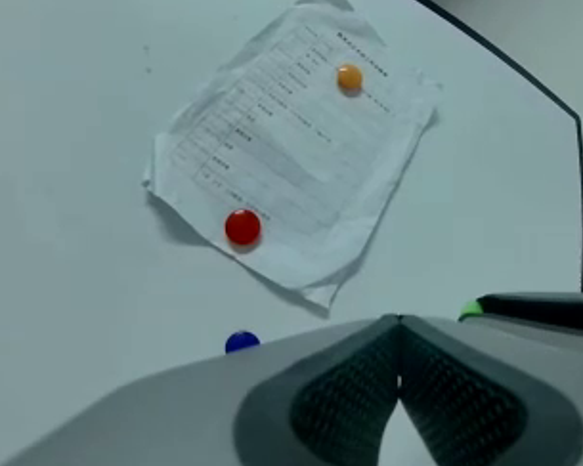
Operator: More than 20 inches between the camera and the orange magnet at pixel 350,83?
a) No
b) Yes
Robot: a)
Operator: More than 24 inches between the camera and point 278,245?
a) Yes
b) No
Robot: b)
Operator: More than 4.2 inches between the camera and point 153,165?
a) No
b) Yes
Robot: b)
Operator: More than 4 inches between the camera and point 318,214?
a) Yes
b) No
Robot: a)
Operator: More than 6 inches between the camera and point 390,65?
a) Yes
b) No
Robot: a)
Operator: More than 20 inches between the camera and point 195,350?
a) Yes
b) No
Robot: b)
